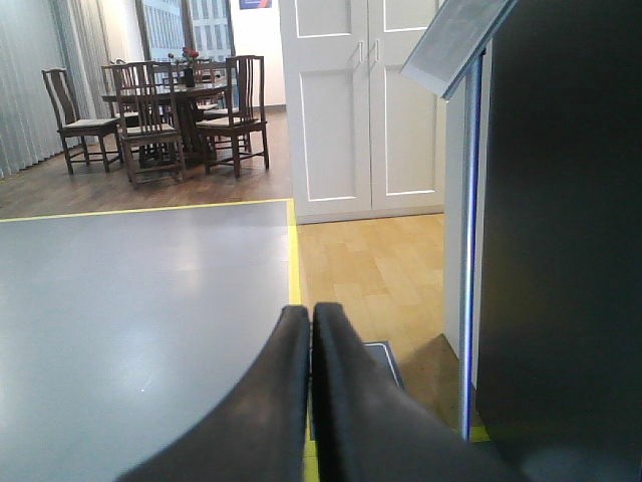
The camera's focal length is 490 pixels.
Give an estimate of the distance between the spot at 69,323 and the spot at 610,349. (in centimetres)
194.1 cm

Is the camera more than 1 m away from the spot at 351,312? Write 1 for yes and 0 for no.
1

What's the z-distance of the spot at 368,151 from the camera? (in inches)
120.2 in

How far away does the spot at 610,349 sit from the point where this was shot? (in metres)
0.766 m

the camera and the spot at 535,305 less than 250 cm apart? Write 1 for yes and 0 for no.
1

